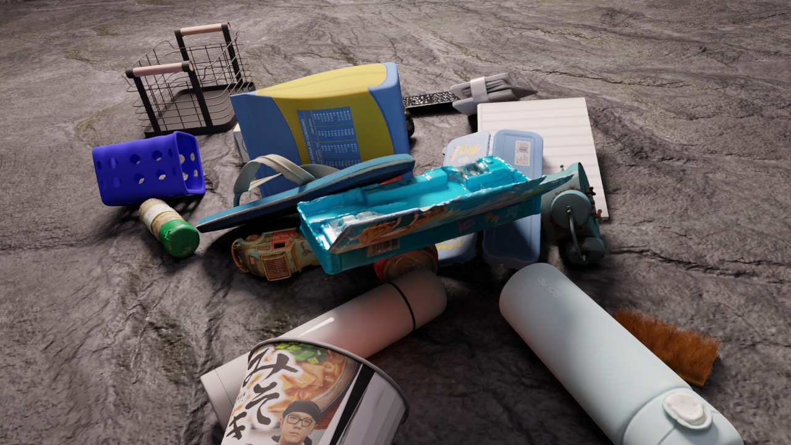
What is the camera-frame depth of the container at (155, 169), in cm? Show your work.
Opposite edges: (96, 180), (201, 161)
Physical size across the line of sight ≈ 14.5 cm
Size in pixels = √((201 − 96)² + (180 − 161)²) = 107 px
Focal length ≈ 570 px
Depth = focal length × physical size ÷ size in pixels = 570 × 14.5 ÷ 107 = 77.2 cm
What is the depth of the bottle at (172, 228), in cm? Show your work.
Opposite edges: (143, 202), (193, 252)
Physical size across the line of sight ≈ 8.9 cm
Size in pixels = √((193 − 143)² + (252 − 202)²) = 71 px
Depth = focal length × physical size ÷ size in pixels = 570 × 8.9 ÷ 71 = 71.5 cm
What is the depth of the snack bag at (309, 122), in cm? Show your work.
Opposite edges: (242, 140), (402, 101)
Physical size across the line of sight ≈ 20.8 cm
Size in pixels = √((402 − 242)² + (140 − 101)²) = 165 px
Depth = focal length × physical size ÷ size in pixels = 570 × 20.8 ÷ 165 = 71.9 cm
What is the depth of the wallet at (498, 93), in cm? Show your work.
Opposite edges: (461, 112), (533, 89)
Physical size across the line of sight ≈ 11.2 cm
Size in pixels = √((533 − 461)² + (112 − 89)²) = 76 px
Depth = focal length × physical size ÷ size in pixels = 570 × 11.2 ÷ 76 = 84.0 cm
